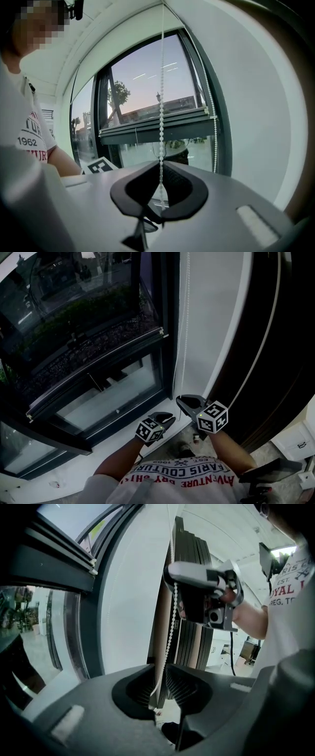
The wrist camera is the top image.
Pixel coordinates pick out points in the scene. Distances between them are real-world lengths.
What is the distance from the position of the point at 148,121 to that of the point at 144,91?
21.9 cm

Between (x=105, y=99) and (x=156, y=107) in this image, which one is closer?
(x=156, y=107)

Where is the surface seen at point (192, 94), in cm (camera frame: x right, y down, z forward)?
(18.5, -16.6, 37.9)

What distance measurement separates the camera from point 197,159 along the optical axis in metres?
0.482

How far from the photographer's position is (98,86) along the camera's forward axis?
0.602 m

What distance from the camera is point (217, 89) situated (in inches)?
10.17

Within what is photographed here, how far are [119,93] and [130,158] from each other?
55.4cm

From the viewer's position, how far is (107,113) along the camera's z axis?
0.649m

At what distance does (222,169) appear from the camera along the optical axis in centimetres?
29.4

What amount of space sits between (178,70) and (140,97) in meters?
0.303

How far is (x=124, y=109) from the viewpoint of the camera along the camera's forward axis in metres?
0.557

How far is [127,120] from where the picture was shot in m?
0.540

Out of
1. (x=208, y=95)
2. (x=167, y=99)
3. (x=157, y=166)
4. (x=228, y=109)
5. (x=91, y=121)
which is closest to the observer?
(x=157, y=166)

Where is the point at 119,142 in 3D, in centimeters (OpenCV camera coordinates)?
(-26.3, 11.4, 51.4)

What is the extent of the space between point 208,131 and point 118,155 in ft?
2.549

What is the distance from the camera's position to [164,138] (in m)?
0.395

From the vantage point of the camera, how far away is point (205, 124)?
0.319 meters

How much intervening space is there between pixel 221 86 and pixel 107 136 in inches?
30.62

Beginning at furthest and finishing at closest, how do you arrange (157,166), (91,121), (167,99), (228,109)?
(91,121) → (167,99) → (228,109) → (157,166)

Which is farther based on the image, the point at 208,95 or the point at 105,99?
the point at 105,99

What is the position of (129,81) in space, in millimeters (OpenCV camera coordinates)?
(-218, -343, 545)

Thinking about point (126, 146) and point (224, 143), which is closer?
point (224, 143)

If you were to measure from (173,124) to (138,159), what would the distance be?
44.2cm
